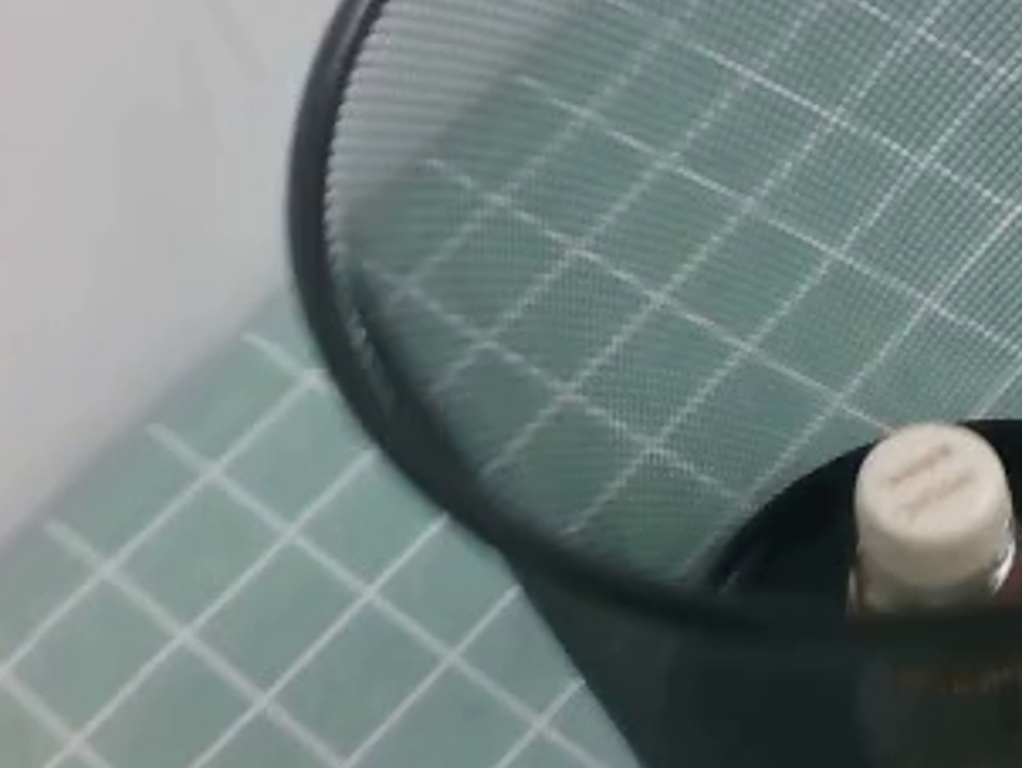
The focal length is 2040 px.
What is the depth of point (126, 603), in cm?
68.0
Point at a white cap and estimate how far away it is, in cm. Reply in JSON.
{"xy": [935, 505], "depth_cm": 40.8}
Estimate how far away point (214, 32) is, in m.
0.64
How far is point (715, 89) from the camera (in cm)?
74.6
